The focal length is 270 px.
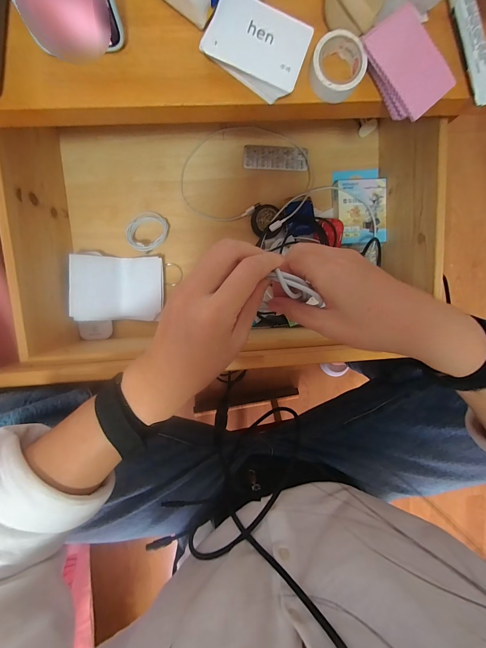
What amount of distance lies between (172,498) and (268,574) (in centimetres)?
19.4

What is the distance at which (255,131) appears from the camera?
0.464 metres

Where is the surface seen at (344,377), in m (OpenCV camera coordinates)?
(0.302, 0.158, 0.798)

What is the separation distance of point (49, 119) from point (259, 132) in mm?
320

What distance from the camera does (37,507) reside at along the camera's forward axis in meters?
0.195

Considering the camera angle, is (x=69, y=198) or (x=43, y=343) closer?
(x=43, y=343)

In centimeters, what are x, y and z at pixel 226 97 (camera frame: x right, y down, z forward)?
(-1.7, -23.1, 27.4)

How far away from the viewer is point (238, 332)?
0.217 metres

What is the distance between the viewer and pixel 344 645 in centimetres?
18.0

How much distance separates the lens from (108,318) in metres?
0.466

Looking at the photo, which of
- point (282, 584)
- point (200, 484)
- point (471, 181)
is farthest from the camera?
point (471, 181)

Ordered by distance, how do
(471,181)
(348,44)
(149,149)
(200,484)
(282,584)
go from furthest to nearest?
(471,181) → (149,149) → (200,484) → (348,44) → (282,584)

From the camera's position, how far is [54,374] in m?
0.327

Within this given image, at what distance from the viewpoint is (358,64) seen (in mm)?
268

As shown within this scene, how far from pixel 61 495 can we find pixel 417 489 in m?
0.433

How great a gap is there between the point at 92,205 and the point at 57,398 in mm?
331

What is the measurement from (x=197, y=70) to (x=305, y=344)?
320 mm

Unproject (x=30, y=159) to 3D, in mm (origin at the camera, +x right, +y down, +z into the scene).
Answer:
(-293, -227, 371)

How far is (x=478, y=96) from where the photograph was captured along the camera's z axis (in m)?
0.281

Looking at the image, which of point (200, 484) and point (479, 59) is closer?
point (479, 59)

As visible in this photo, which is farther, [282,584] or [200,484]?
[200,484]

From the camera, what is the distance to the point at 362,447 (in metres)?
0.412

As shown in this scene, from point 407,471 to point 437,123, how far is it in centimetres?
46.8
